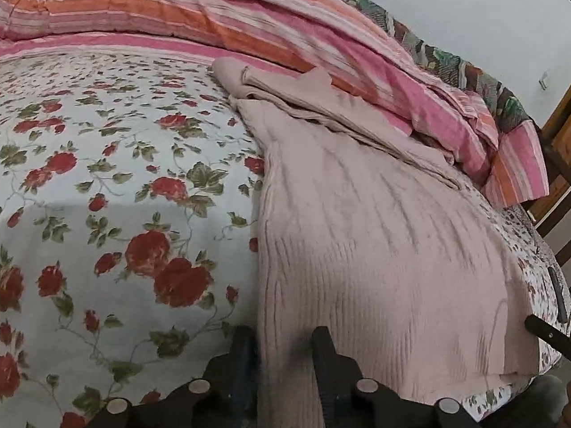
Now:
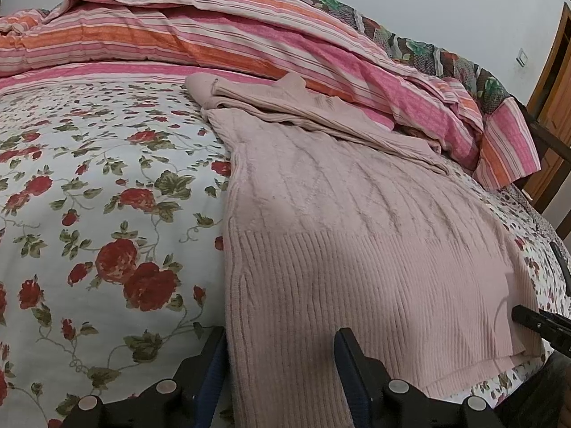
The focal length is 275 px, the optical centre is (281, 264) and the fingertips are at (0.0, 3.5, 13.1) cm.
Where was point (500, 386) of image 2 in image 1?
[486, 402]
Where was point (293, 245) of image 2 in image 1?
[324, 255]
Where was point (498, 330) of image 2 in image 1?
[492, 349]
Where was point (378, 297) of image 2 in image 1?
[393, 310]
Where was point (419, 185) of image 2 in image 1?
[434, 200]
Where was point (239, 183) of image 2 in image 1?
[275, 185]
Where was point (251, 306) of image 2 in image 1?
[284, 312]
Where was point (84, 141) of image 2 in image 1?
[110, 118]
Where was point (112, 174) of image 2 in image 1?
[142, 159]
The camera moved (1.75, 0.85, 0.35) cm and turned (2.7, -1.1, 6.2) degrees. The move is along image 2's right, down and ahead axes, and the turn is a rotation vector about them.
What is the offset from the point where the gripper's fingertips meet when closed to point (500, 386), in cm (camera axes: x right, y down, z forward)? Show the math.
Match in image 1: (486, 402)
Lens distortion: too large to triangulate
Depth by eye ≈ 16.2 cm
Right of the camera ≈ 18.7 cm
Down from the camera ≈ 10.5 cm
Offset = (right, down, depth) − fingertips = (18.7, 10.5, 16.2) − (0.0, 3.5, 13.1) = (18.7, 7.0, 3.1) cm
Between the fingers? no
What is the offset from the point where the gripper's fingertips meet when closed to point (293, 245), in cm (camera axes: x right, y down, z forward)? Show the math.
Match in image 1: (324, 255)
Lens distortion: small
With the camera's turn undone = (324, 255) rotated by (-2.7, 1.1, -6.2) degrees = (329, 263)
Parallax in x = 329 − 293 = 36 px
Pixels from centre = 329 − 281 = 48 px
Depth = (focal length × move right − pixels from centre × move ahead) ÷ parallax = (275 × 1.75 − 48 × 0.35) ÷ 36 = (481.25 − 16.8) ÷ 36 = 464.45 ÷ 36 = 12.9 cm
Right of the camera = (x − centre x) × depth ÷ focal length = (293 − 281) × 12.9 ÷ 275 = 0.6 cm
Down from the camera = (y − centre y) × depth ÷ focal length = (245 − 264) × 12.9 ÷ 275 = -0.9 cm
Offset = (right, down, depth) − fingertips = (0.6, -0.9, 12.9) − (0.0, 3.5, 13.1) = (0.6, -4.4, -0.2) cm
Between the fingers? no
